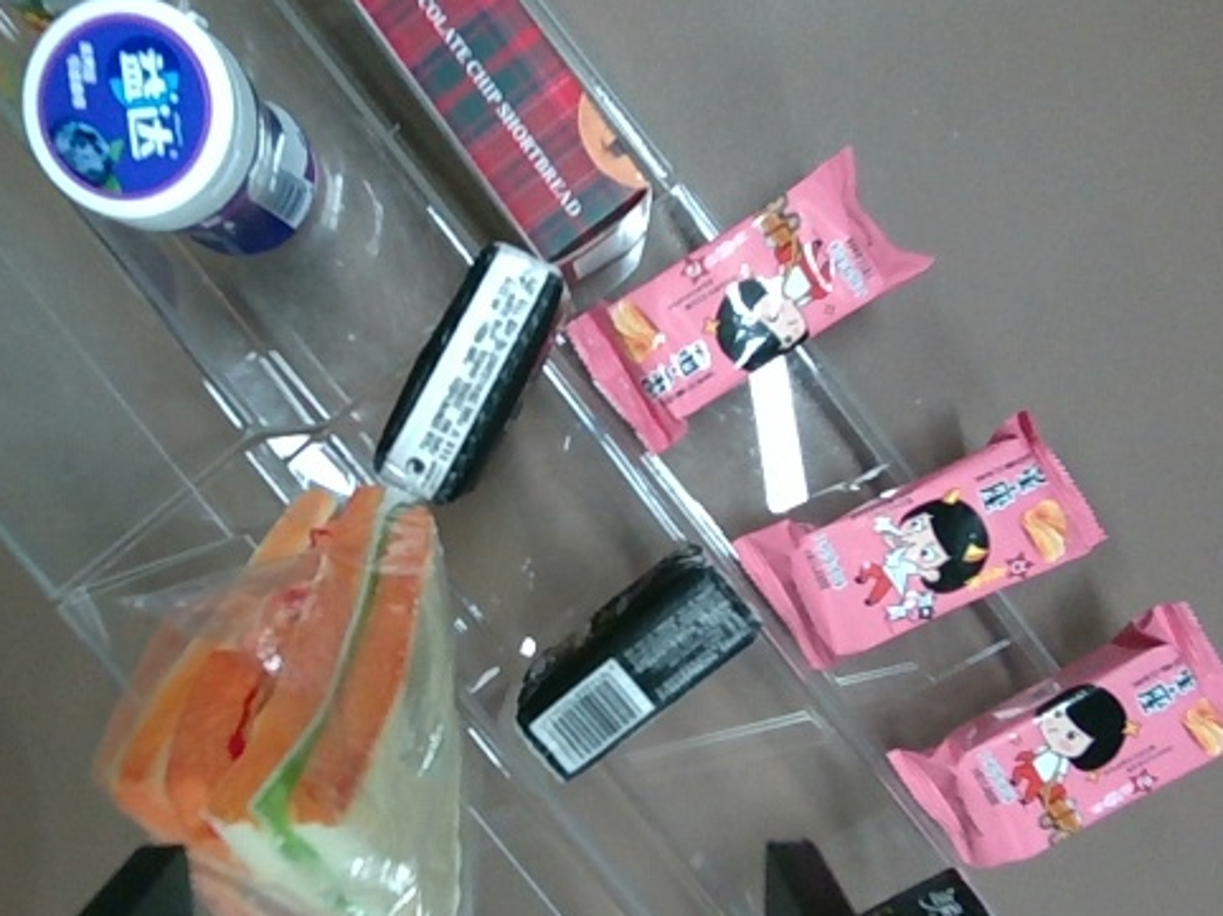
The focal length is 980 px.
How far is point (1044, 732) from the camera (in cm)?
35.6
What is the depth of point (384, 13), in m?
0.297
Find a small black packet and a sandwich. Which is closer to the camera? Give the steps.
Small black packet: pixel (638, 660), depth ≈ 28.1 cm
Sandwich: pixel (303, 744), depth ≈ 18.2 cm
Comparison: 18.2 < 28.1
Closer to the camera: sandwich
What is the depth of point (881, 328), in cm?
40.9
